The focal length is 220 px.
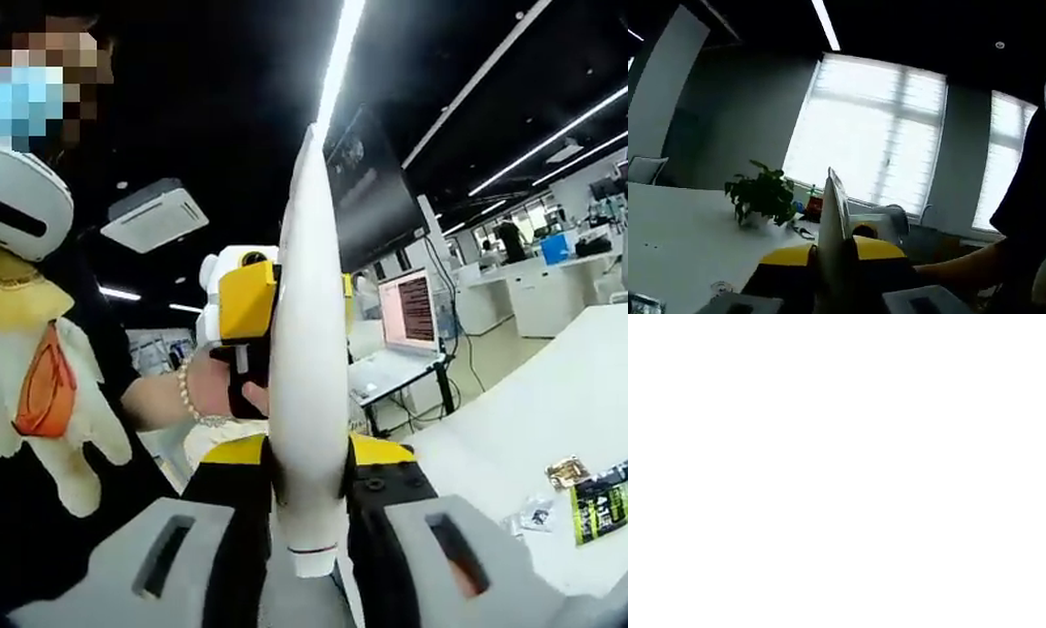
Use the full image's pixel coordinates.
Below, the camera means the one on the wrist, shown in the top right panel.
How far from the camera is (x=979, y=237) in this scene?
211.4 cm

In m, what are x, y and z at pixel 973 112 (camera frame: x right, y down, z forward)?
(1.753, -0.534, 2.355)

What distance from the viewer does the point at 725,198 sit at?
1.371m

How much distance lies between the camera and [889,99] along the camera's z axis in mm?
2637

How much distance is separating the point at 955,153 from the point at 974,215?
31.42 inches

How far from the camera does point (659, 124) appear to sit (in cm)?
220.8

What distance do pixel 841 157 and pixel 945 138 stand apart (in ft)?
4.257

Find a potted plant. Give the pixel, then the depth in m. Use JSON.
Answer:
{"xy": [762, 193], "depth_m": 1.015}

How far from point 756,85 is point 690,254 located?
2.890m

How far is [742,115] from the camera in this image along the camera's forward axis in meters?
2.926

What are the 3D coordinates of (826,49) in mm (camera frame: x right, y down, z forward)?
(-139, -1516, 2840)

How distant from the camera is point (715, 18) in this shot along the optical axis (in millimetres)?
2447

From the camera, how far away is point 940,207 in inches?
89.99

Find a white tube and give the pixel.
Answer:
[834,234]

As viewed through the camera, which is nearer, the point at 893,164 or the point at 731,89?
the point at 893,164

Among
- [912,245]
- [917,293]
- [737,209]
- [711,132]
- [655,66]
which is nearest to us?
[917,293]

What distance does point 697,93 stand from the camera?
3177mm

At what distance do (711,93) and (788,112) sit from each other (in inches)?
61.74

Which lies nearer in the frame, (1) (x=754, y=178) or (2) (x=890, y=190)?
(2) (x=890, y=190)
